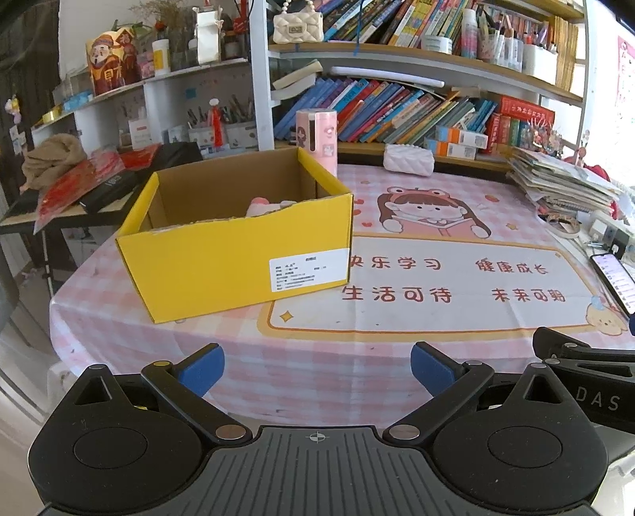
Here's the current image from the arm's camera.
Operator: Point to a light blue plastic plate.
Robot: Not in this picture
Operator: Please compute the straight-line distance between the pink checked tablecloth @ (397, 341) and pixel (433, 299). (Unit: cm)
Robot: 8.2 cm
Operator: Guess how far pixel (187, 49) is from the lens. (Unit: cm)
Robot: 65.9 cm
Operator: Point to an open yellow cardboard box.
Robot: (238, 254)
